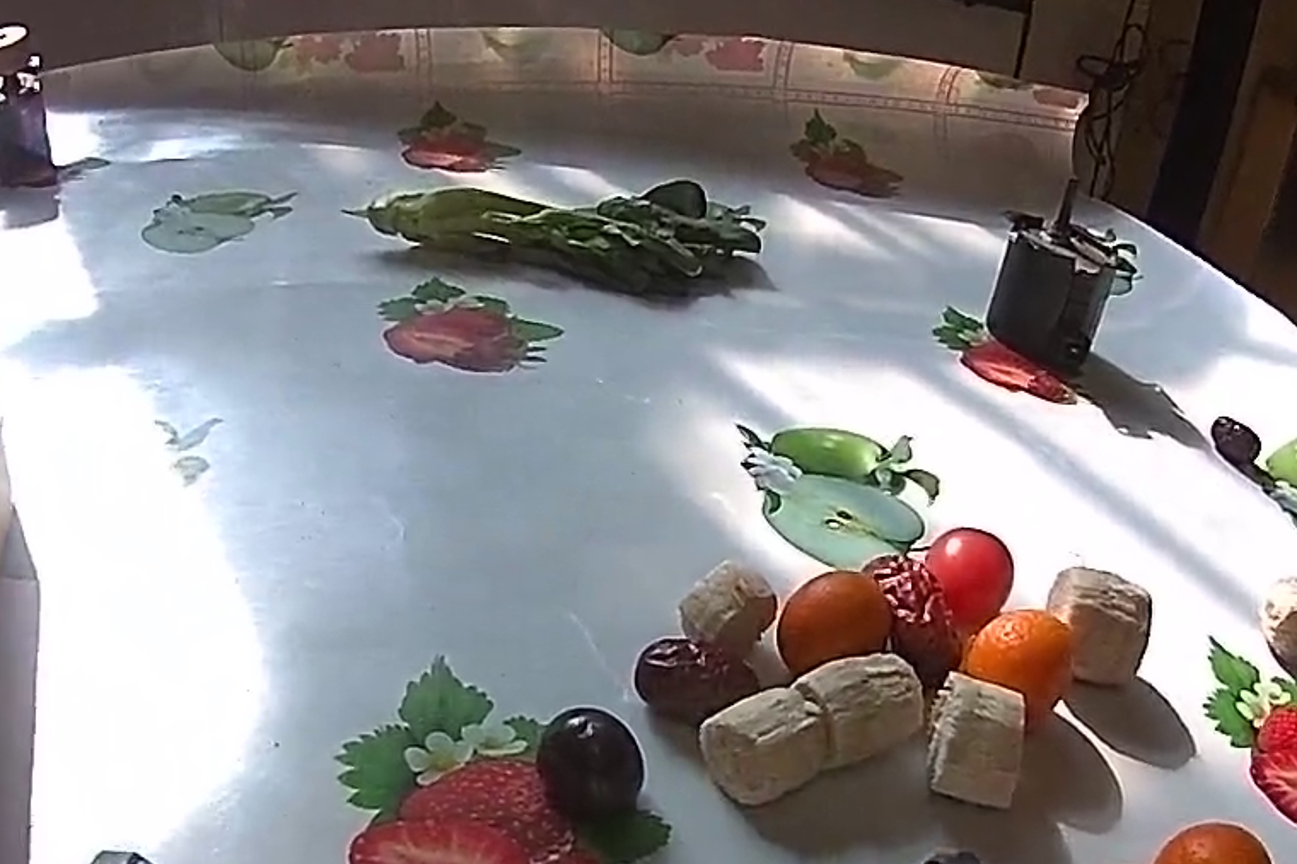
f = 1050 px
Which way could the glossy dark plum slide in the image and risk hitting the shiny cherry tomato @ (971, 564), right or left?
right
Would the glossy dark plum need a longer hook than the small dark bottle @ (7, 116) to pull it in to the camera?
no
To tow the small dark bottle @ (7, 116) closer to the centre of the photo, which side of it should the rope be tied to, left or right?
right
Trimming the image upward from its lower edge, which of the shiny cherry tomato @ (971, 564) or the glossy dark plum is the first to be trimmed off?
the glossy dark plum
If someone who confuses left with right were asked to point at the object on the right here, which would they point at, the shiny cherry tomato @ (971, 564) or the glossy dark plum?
the glossy dark plum
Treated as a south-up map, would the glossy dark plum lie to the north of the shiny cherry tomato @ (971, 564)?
yes
